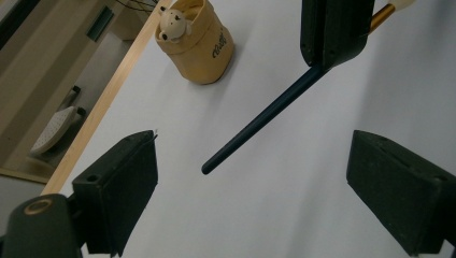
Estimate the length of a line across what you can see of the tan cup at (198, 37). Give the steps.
Physical size: about 7.3 cm
Opposite edges: (169, 57), (221, 23)
Size in pixels = sqrt((221 - 169)^2 + (57 - 23)^2) = 62 px
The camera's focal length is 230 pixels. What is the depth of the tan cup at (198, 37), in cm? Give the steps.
Distance from the camera = focal length * physical size / size in pixels = 230 * 7.3 / 62 = 27.1 cm
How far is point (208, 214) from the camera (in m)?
0.228
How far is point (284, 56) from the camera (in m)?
0.268
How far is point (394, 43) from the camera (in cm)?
21.2
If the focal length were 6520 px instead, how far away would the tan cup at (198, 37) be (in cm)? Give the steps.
Distance from the camera = focal length * physical size / size in pixels = 6520 * 7.3 / 62 = 767.7 cm
